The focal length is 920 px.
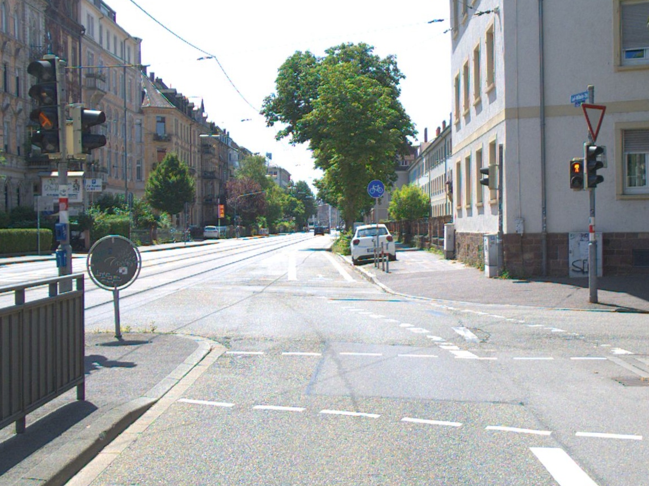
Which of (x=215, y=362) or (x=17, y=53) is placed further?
(x=17, y=53)

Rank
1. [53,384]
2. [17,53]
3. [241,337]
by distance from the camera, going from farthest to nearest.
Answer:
[17,53] → [241,337] → [53,384]

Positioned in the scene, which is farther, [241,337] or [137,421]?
[241,337]

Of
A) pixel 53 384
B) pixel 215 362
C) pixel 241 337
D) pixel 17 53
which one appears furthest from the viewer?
pixel 17 53

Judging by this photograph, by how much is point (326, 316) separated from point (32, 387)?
29.8ft

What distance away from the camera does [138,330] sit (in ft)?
43.1

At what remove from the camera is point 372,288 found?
79.1ft

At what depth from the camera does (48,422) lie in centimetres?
668

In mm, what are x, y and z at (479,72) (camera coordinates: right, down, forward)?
(4828, -5101, 28419)

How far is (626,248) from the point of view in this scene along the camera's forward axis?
22091 millimetres

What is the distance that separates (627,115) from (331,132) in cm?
3100

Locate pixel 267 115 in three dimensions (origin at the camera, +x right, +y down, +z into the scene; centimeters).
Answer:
(-377, -805, 6081)

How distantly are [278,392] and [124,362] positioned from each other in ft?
7.76

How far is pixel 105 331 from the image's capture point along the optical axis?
514 inches

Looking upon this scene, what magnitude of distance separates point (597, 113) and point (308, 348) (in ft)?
31.1

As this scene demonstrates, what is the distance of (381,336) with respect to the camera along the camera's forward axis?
12.8 m

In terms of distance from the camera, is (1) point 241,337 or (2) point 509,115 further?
(2) point 509,115

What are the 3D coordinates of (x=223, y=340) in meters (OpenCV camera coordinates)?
(-1.33, 1.23, 12.14)

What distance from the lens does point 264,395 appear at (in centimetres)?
845

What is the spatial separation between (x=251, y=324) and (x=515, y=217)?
35.7 feet

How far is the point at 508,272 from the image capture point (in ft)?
75.7

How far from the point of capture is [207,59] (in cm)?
2424

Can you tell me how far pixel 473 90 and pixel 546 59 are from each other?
6.04 metres
